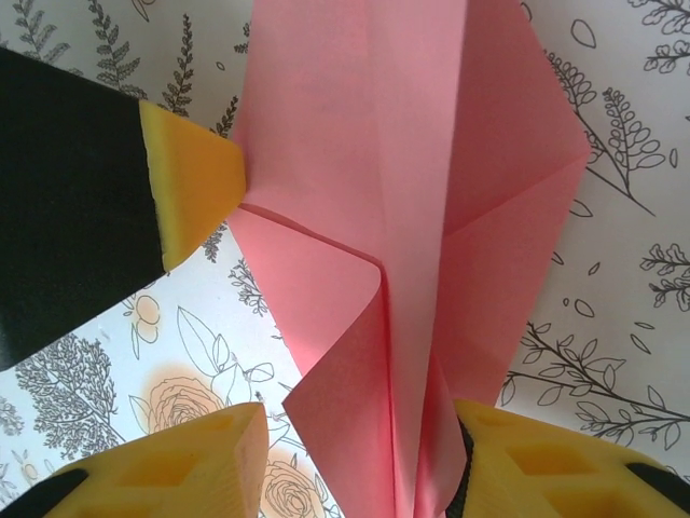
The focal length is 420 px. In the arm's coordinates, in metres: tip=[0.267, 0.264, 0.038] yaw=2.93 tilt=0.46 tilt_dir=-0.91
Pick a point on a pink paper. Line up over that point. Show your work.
Pink paper: at (358, 99)
Spot straight below the gripper: (355, 415)
Gap right in the image ≈ -0.005 m
Gap up in the image ≈ 0.072 m
Image right, in the arm's axes = (cos(yaw), sin(yaw)) = (cos(2.93), sin(2.93)) = (-0.978, 0.210)
Image up, in the arm's axes = (-sin(yaw), cos(yaw)) = (-0.210, -0.978)
Move = gap right × image right + gap up × image up = -0.005 × (-0.978, 0.210) + 0.072 × (-0.210, -0.978) = (-0.010, -0.071) m
New position = tip + move = (0.267, 0.264) + (-0.010, -0.071) = (0.257, 0.193) m
Distance to move = √((-0.010)² + (-0.071)²) = 0.072 m
Lined up before the move (within 0.02 m)? 0.072 ≥ 0.02, so no
